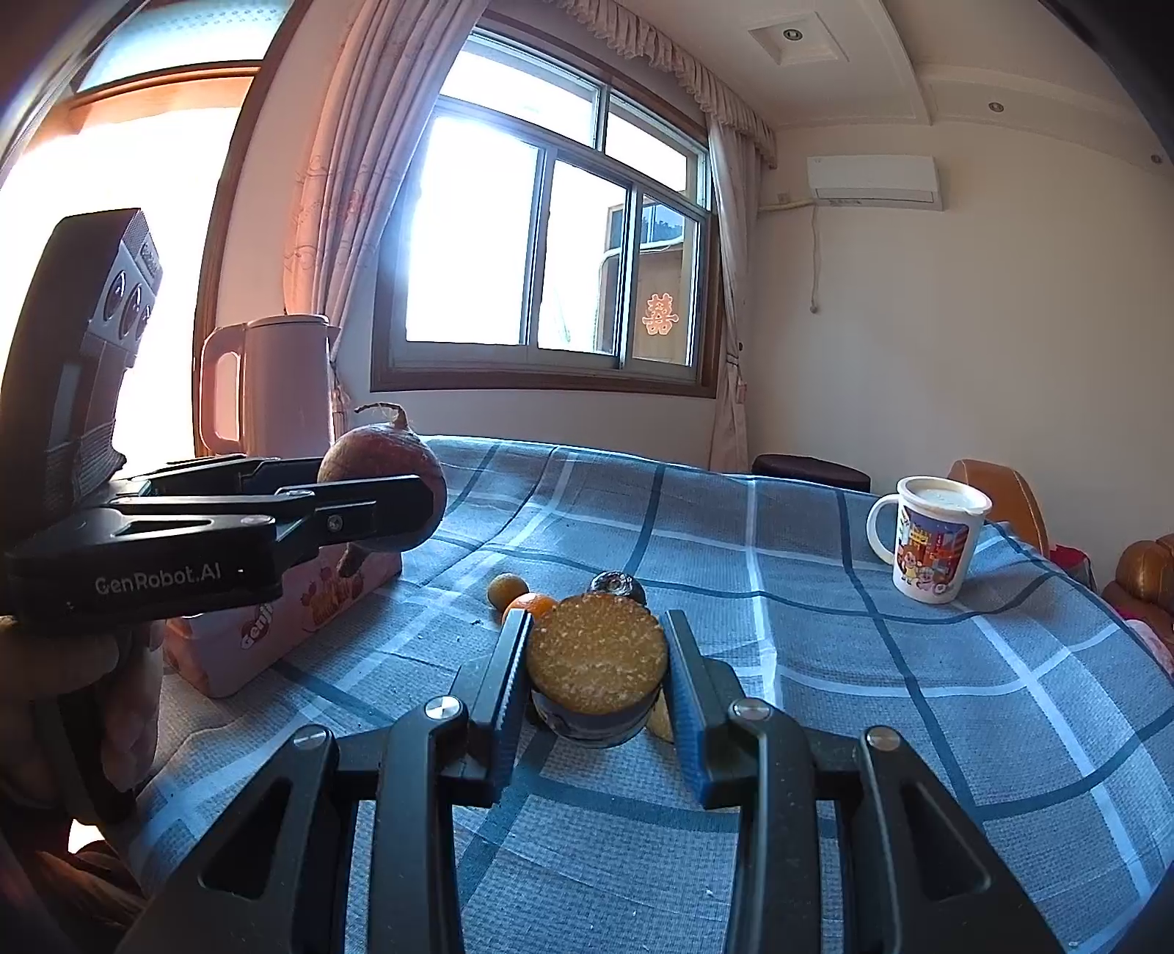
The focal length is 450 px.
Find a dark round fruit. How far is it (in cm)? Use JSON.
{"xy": [613, 577], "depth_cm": 29.6}
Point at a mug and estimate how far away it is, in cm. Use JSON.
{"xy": [939, 514], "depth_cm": 29.4}
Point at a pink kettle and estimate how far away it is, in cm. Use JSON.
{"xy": [283, 352], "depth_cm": 42.4}
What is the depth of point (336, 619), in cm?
25.1
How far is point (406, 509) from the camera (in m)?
0.14
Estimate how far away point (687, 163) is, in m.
2.06
